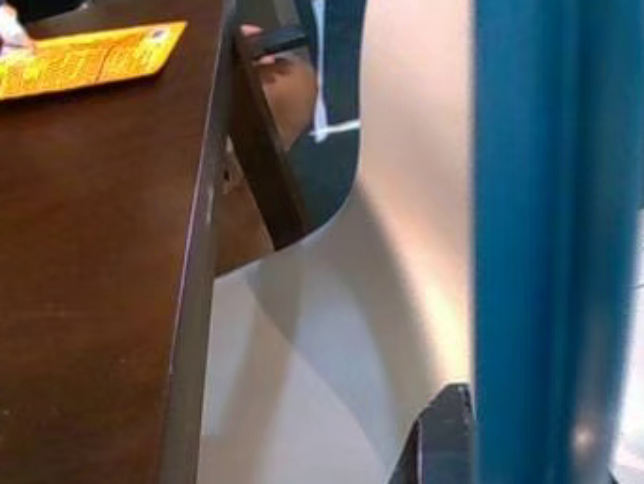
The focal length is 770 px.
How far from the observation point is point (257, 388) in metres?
0.68

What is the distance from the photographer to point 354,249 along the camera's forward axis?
0.76 m

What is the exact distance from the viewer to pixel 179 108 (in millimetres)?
542

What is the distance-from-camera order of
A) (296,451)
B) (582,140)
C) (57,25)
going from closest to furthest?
1. (582,140)
2. (296,451)
3. (57,25)

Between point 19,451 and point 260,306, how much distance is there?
47.4cm

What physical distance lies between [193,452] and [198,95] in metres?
0.31

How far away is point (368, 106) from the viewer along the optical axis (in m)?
0.71

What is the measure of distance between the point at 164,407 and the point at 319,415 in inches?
14.02

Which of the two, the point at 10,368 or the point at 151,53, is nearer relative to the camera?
the point at 10,368

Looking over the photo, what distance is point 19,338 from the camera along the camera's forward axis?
0.36 metres

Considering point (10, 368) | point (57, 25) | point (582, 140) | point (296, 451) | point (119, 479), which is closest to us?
point (582, 140)

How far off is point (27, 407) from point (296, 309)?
0.44m

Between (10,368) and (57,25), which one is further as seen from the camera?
(57,25)

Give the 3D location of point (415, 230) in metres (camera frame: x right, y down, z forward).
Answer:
(0.081, -0.010, 0.658)

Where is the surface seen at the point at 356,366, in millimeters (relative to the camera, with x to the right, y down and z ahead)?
(31, 109, 670)

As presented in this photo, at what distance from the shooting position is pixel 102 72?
61.4 centimetres

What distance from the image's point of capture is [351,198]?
2.591 feet

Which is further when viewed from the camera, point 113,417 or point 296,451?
point 296,451

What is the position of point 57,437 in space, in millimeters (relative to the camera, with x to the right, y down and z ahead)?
(-98, 74, 297)

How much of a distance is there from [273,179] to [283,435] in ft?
0.98

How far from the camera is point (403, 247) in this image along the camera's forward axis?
2.266ft

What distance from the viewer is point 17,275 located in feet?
1.33

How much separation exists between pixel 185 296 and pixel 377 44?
379 mm
